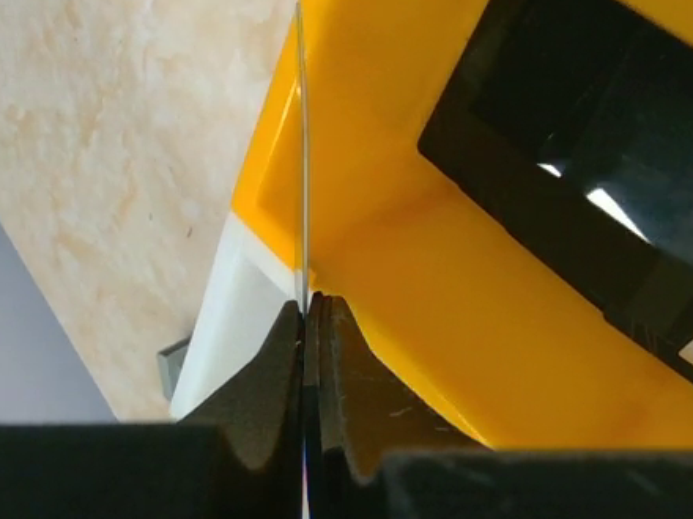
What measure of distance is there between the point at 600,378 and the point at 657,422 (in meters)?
0.018

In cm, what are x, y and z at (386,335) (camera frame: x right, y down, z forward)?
(1.1, 2.0, 18.4)

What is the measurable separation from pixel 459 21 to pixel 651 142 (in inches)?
2.62

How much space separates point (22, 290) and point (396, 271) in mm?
507

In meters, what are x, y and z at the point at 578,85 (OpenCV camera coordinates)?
(0.067, -0.050, 0.197)

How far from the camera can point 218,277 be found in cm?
22.7

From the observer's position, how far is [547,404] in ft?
0.608

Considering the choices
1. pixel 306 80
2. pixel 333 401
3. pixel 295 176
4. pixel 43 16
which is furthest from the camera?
pixel 43 16

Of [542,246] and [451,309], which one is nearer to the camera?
[451,309]

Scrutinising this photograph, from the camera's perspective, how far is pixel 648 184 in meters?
0.194

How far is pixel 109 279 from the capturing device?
1.527 feet

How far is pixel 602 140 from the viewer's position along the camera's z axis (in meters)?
0.198

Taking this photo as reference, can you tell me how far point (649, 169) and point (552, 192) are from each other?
0.099 feet

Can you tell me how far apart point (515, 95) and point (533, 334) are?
0.073 meters

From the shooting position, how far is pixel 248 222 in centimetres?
20.3

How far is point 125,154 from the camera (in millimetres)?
392

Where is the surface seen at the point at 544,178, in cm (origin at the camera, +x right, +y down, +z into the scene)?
(6.1, -2.5, 21.4)

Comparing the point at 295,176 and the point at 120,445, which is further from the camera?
the point at 295,176

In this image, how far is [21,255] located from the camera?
560 mm

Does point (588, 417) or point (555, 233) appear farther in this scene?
point (555, 233)

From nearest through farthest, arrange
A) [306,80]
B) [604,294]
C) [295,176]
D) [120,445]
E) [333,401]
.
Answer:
[120,445]
[333,401]
[306,80]
[295,176]
[604,294]

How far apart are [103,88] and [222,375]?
8.21 inches

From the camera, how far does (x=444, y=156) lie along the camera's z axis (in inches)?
9.29
